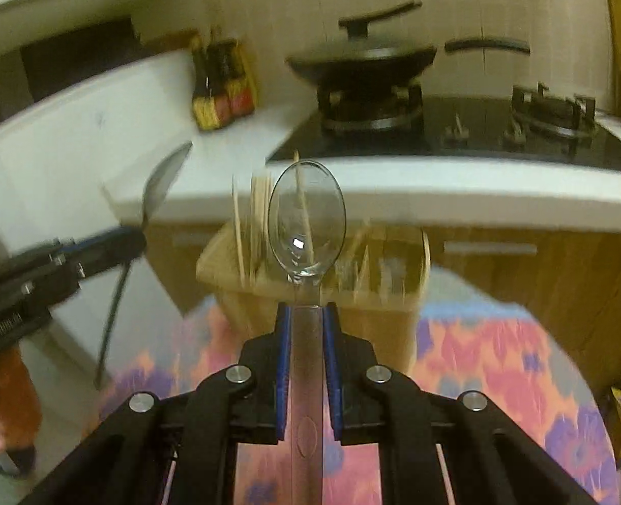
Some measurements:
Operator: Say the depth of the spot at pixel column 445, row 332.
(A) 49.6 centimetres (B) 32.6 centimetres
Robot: (B)
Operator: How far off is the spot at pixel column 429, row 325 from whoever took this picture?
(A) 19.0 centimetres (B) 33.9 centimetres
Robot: (B)
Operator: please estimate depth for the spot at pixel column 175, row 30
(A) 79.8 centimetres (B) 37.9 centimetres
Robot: (A)
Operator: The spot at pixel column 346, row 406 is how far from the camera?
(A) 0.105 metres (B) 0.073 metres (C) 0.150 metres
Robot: (B)
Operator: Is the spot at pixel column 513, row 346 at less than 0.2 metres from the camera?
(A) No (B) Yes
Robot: (A)
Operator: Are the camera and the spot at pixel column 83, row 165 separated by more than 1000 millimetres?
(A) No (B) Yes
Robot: (A)
